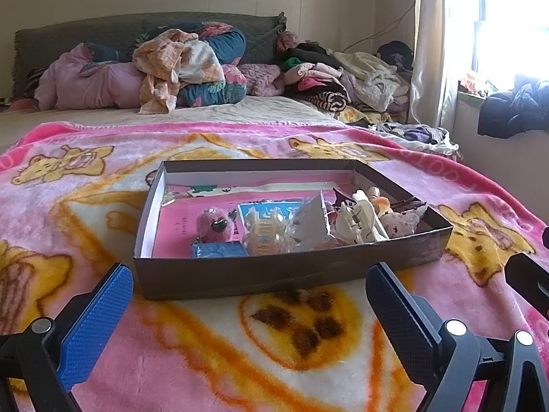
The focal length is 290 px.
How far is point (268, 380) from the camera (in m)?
0.150
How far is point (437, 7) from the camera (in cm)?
130.9
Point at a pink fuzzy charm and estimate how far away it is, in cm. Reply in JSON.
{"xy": [215, 226], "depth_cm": 26.0}
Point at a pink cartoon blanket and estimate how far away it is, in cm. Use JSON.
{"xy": [197, 395], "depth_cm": 13.6}
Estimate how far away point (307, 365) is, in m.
0.161
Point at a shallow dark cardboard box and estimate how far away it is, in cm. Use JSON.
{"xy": [163, 279], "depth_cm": 19.6}
